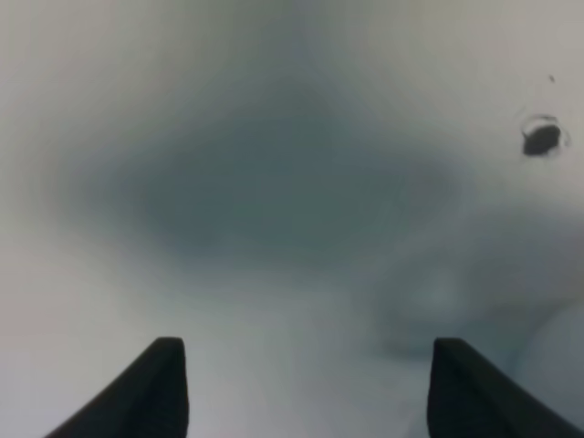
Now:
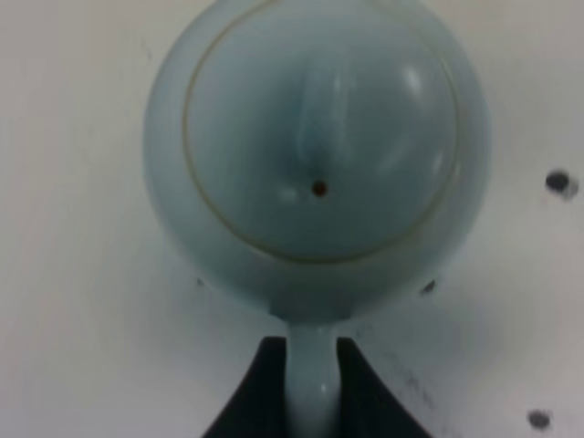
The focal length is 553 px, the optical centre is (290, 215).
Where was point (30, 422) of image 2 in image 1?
[207, 308]
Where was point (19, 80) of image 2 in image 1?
out of view
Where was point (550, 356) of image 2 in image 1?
out of view
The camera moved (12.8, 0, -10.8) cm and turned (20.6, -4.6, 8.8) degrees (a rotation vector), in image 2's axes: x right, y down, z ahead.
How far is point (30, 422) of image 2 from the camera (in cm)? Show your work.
In image 1: (207, 308)
Lens distortion: small
Without the rotation = (207, 308) rotated by (-20.6, 4.6, -8.8) degrees = (278, 544)
Parallax in x = 278 - 30 = 248 px
Pixels from centre = 278 - 290 = -12 px
Depth = (focal length * move right - pixels from centre * move ahead) / parallax = (553 * 12.8 - (-12) * (-10.8)) / 248 = (7078.4 - 129.6) / 248 = 6948.8 / 248 = 28.0 cm
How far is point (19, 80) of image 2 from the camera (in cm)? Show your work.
In image 1: out of view, so can't triangulate
Depth: about 31.3 cm
